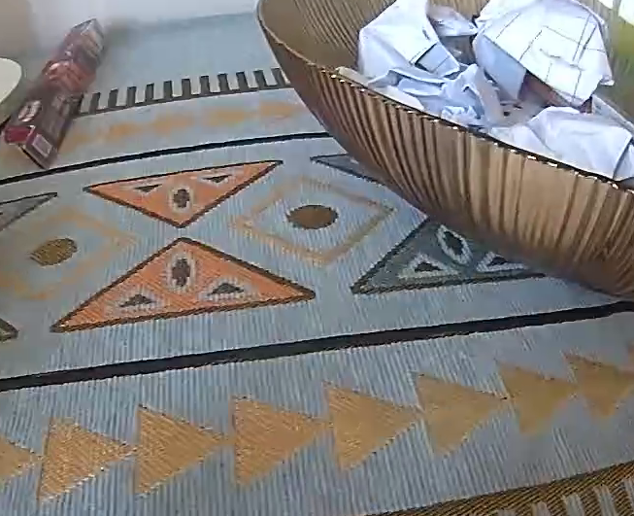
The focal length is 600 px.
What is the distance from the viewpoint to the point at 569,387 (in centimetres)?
17.0

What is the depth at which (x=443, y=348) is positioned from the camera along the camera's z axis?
180mm

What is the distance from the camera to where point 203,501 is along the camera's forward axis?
0.449ft

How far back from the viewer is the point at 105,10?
15.33 inches

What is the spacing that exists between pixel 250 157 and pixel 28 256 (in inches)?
4.14

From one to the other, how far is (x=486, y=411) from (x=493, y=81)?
14.5 cm

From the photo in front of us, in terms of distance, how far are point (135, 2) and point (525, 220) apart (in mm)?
349

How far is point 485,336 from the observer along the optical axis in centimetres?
18.5

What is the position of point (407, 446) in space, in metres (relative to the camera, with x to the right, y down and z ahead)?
(0.025, 0.048, 0.153)

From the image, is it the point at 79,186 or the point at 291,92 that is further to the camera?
the point at 291,92

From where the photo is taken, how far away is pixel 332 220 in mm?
229

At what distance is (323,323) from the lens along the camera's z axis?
0.186 meters

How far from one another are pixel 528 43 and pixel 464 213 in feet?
0.332

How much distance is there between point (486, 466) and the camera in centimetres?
14.8

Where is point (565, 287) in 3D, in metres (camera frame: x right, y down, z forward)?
(0.091, 0.007, 0.205)

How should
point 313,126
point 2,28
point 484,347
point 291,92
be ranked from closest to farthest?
point 484,347 → point 313,126 → point 291,92 → point 2,28

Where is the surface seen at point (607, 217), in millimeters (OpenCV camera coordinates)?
(68, -12, 128)

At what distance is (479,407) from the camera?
16.3cm

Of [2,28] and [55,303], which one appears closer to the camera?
[55,303]

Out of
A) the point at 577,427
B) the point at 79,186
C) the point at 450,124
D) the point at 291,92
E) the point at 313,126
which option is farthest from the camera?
the point at 291,92

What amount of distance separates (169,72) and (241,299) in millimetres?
205

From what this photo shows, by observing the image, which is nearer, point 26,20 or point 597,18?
point 597,18

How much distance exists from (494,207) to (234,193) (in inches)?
4.82
